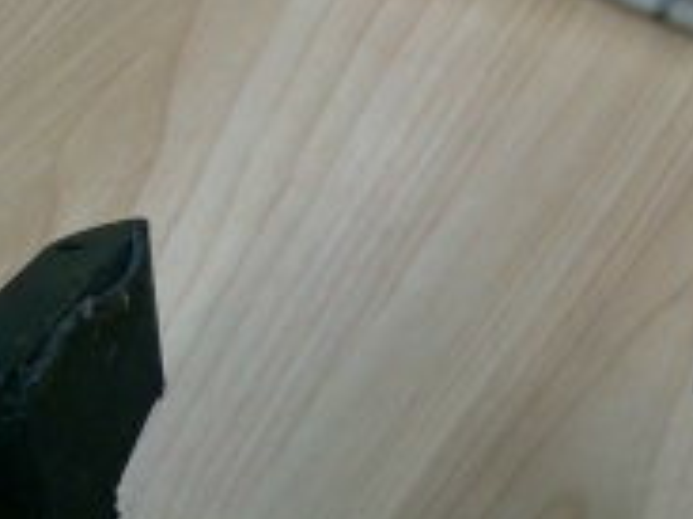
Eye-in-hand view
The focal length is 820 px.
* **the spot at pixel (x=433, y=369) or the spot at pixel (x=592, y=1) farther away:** spot at pixel (x=592, y=1)
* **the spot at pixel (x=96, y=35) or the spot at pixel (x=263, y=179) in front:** spot at pixel (x=263, y=179)
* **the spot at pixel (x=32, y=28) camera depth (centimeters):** 21.0
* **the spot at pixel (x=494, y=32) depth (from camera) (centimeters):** 18.6
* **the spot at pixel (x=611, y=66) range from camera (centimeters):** 17.6
